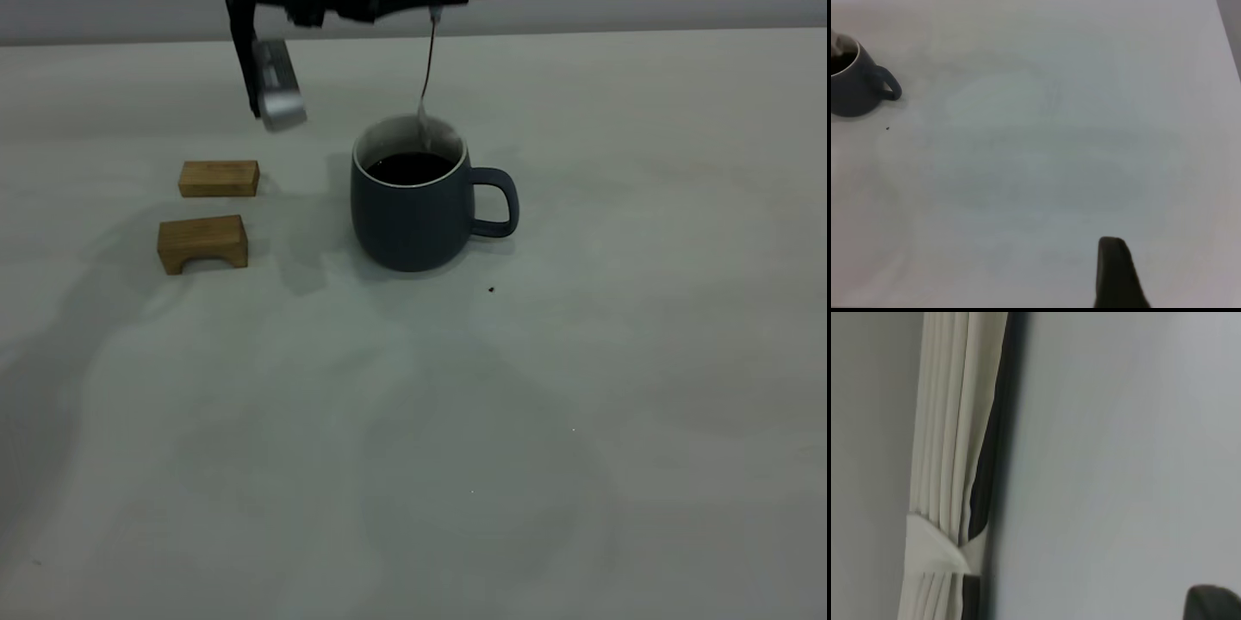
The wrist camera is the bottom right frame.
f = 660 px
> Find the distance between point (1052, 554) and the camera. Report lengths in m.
The camera is 0.980 m from point (1052, 554).
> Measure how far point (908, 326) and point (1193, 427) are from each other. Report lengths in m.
1.006 m or so.
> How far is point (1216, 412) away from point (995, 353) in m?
That's roughly 0.664 m.
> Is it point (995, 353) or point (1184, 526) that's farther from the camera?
Point (995, 353) is further.
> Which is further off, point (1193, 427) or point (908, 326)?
Farther: point (908, 326)
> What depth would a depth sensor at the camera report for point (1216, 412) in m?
0.628 m from the camera.
